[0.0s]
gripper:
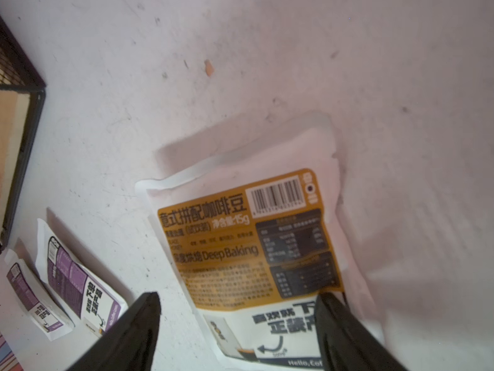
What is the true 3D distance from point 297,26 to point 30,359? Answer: roughly 743 millimetres
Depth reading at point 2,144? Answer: roughly 177 millimetres
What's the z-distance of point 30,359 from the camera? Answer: roughly 449 millimetres
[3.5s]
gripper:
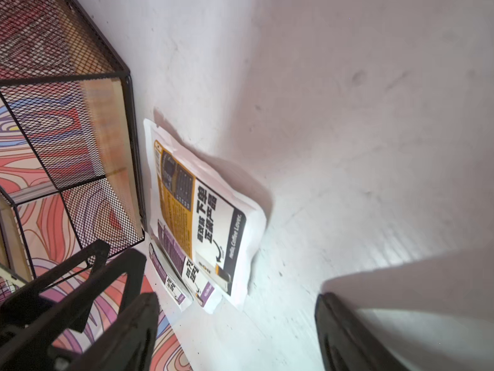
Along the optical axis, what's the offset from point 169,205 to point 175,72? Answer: roughly -61 millimetres
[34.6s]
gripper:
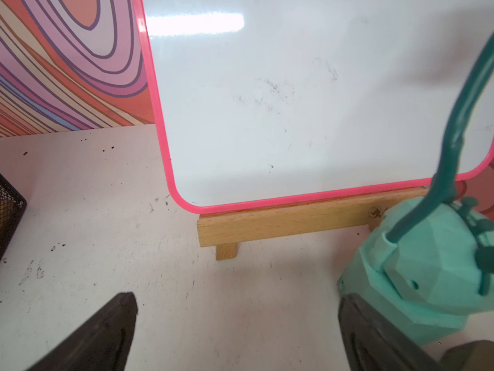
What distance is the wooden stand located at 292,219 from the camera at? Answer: roughly 172 millimetres
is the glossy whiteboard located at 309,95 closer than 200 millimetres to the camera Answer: yes
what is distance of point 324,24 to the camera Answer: roughly 152 millimetres
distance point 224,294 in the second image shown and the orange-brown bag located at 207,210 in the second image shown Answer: roughly 78 millimetres
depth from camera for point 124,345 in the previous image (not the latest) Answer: roughly 68 millimetres
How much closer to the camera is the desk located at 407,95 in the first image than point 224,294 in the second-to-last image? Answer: 104 millimetres
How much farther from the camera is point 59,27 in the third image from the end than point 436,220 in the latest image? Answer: 23 millimetres
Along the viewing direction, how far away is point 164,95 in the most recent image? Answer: roughly 149 millimetres
